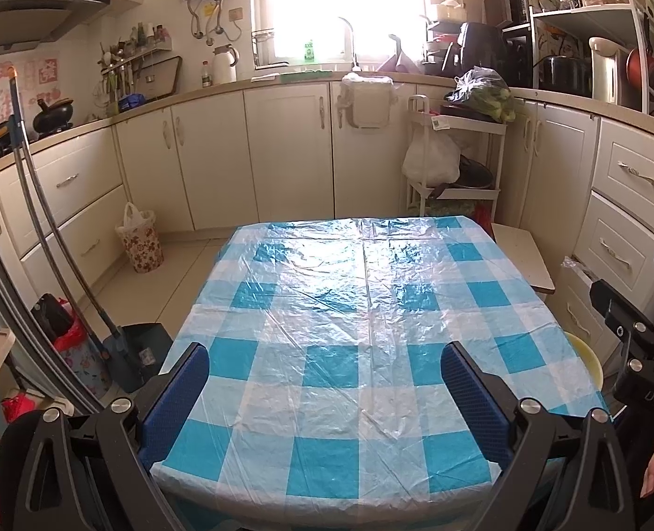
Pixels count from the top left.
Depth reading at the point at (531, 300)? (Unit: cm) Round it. 34 cm
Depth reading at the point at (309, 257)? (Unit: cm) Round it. 47 cm
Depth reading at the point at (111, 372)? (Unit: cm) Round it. 66 cm
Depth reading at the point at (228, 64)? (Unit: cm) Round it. 126 cm
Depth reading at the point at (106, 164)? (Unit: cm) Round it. 108 cm
